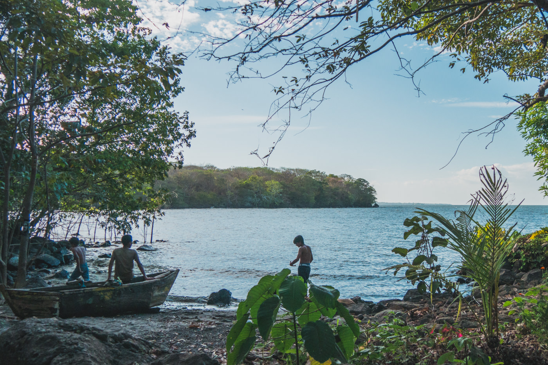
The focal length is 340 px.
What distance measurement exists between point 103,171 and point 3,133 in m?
6.66

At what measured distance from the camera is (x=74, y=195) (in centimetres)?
1384

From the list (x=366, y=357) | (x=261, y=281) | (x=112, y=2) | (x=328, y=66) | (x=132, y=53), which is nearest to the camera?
(x=261, y=281)

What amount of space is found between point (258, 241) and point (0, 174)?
25083 mm

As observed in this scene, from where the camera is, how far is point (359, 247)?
93.7ft

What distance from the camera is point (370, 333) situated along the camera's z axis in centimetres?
421

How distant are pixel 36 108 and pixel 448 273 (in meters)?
16.4

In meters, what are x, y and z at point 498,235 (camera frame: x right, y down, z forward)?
(2.28, 0.54, 3.44)

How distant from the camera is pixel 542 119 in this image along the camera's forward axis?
8867 millimetres

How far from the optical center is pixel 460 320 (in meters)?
4.57

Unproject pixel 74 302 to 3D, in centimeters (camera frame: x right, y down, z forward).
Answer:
(-425, 257, 726)

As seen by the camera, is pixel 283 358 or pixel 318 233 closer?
pixel 283 358

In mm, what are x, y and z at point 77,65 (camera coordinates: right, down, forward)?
(-2636, -1571, 4559)

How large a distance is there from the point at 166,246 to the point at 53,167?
1810 centimetres

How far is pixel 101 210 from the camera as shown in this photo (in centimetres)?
1396

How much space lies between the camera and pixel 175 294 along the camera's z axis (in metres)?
11.9

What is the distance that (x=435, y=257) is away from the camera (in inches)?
158

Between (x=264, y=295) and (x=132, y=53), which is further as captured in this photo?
(x=132, y=53)

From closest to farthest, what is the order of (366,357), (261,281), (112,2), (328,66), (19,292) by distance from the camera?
(261,281)
(366,357)
(328,66)
(19,292)
(112,2)

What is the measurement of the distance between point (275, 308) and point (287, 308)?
0.37ft

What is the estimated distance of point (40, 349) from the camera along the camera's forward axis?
290 cm

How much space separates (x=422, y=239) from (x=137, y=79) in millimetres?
4330

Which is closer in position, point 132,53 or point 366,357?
point 366,357
